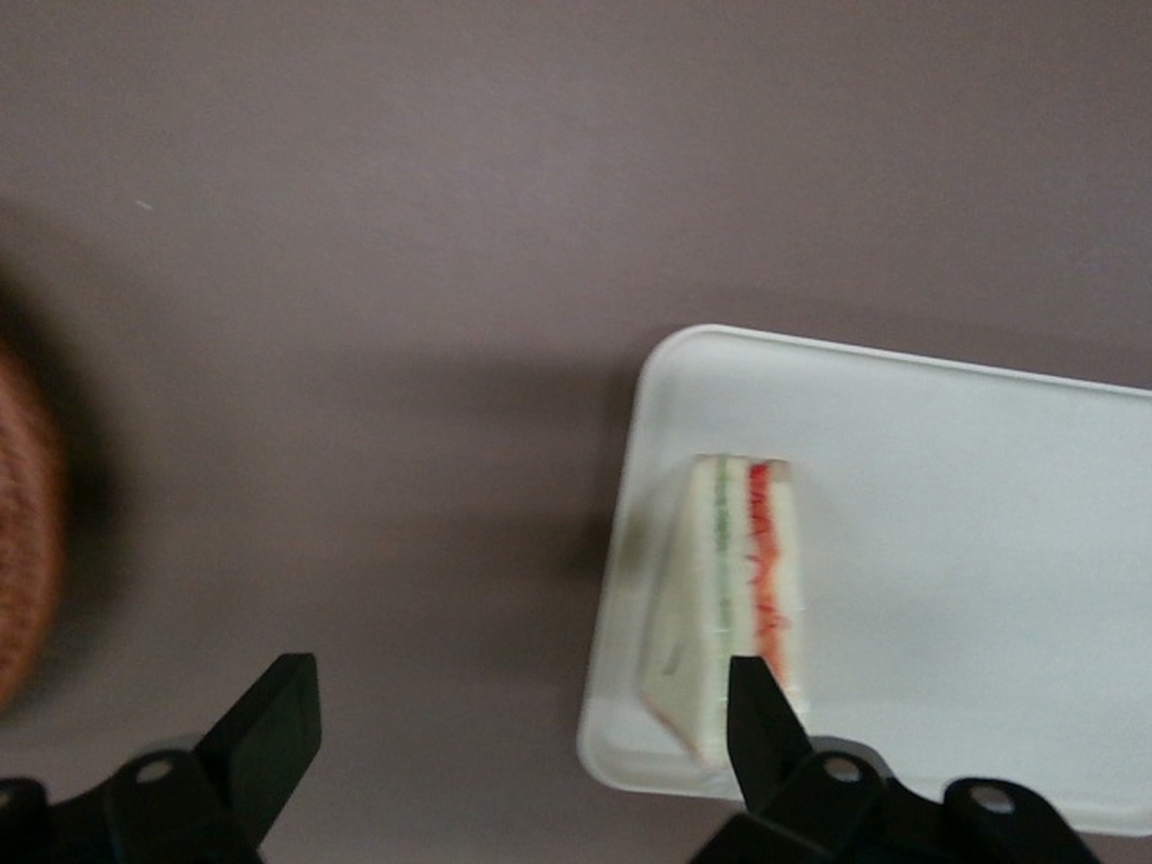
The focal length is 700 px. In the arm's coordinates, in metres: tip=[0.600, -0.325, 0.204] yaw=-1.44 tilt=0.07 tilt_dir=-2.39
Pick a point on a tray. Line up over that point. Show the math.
Tray: pixel (974, 499)
Going straight down, the gripper lands at: (539, 458)
Error right in the picture ≈ 0.232 m
Error up in the picture ≈ -0.028 m
Picture right, in the arm's axes = (cos(yaw), sin(yaw)) = (cos(-1.44), sin(-1.44)) = (0.130, -0.991)
Picture up, in the arm's axes = (-sin(yaw), cos(yaw)) = (0.991, 0.130)
Move = error right * picture right + error up * picture up = 0.232 * (0.130, -0.991) + (-0.028) * (0.991, 0.130) = (0.002, -0.234) m
Goal = tip + move = (0.600, -0.325) + (0.002, -0.234) = (0.602, -0.559) m
Length of the move = sqrt(0.002^2 + (-0.234)^2) = 0.234 m
Lined up already (within 0.02 m)? 0.234 >= 0.02, so no
